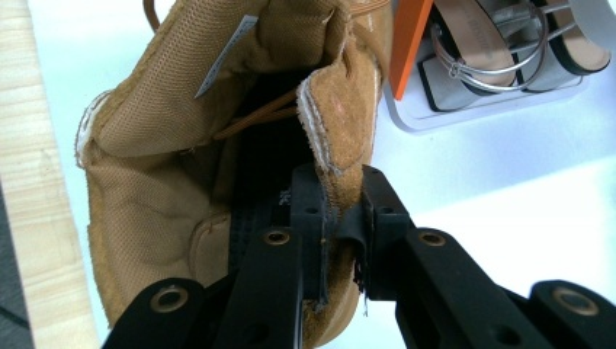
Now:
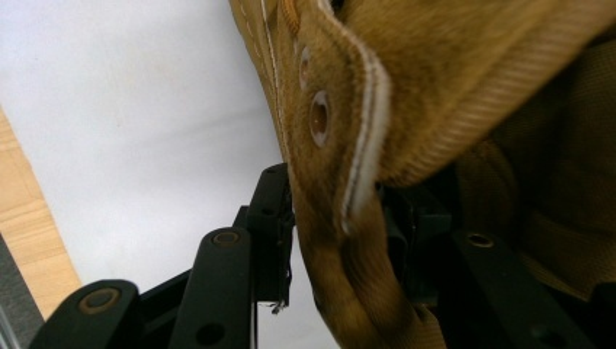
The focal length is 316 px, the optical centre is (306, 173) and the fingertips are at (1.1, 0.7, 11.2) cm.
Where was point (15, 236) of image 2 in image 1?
[38, 299]
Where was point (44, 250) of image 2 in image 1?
[62, 313]
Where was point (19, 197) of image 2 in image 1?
[51, 262]
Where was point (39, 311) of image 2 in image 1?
out of view
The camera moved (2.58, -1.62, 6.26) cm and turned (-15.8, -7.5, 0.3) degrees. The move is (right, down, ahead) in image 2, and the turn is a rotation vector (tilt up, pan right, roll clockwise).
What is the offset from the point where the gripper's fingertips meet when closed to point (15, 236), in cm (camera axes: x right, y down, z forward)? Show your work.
In image 1: (38, 299)
Lens distortion: small
Corrected for the turn = (38, 299) rotated by (15.8, 7.5, -0.3) degrees = (116, 200)
Disparity in x = 116 - 15 = 101 px
Pixels from centre = 116 - 306 = -190 px
Depth = (focal length × move right - pixels from centre × move ahead) / disparity = (316 × 2.58 - (-190) × 6.26) / 101 = (815.28 - (-1189.4)) / 101 = 2004.68 / 101 = 19.8 cm
Right of the camera ≈ -18.5 cm
Down from the camera ≈ 4.0 cm
From the fingertips = (right, down, depth) - fingertips = (-18.5, 4.0, 19.8) - (1.1, 0.7, 11.2) = (-19.6, 3.3, 8.6) cm
Between the fingers? no
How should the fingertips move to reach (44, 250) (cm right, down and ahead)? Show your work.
In image 1: (62, 313)
Lens distortion: small
Corrected for the turn = (62, 313) rotated by (15.8, 7.5, -0.3) degrees = (137, 212)
Disparity in x = 137 - 44 = 93 px
Pixels from centre = 137 - 306 = -169 px
Depth = (focal length × move right - pixels from centre × move ahead) / disparity = (316 × 2.58 - (-169) × 6.26) / 93 = (815.28 - (-1057.94)) / 93 = 1873.22 / 93 = 20.1 cm
Right of the camera ≈ -16.9 cm
Down from the camera ≈ 5.0 cm
From the fingertips = (right, down, depth) - fingertips = (-16.9, 5.0, 20.1) - (1.1, 0.7, 11.2) = (-18.0, 4.3, 8.9) cm
Between the fingers? no
